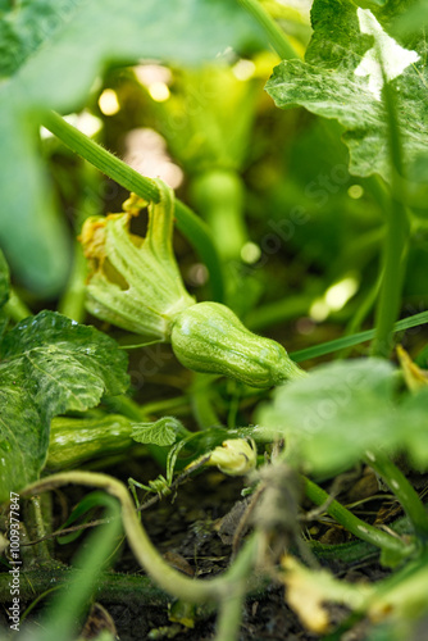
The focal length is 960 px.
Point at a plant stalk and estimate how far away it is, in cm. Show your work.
Location: (392, 239)
Opposite edges: (385, 77), (387, 357)
Size in the image = √((387 − 385)² + (357 − 77)²) = 280 px
Actual size ≈ 17.7 cm
Depth = focal length × actual size ÷ size in the image = 960 × 17.7 ÷ 280 = 60.7 cm
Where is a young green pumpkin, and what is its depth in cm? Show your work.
Location: (168, 304)
Opposite edges: (86, 222), (271, 386)
Size in the image = √((271 − 86)² + (386 − 222)²) = 247 px
Actual size ≈ 18.1 cm
Depth = focal length × actual size ÷ size in the image = 960 × 18.1 ÷ 247 = 70.3 cm
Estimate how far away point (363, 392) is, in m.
0.48
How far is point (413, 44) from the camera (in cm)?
65.3
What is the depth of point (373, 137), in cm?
61.7
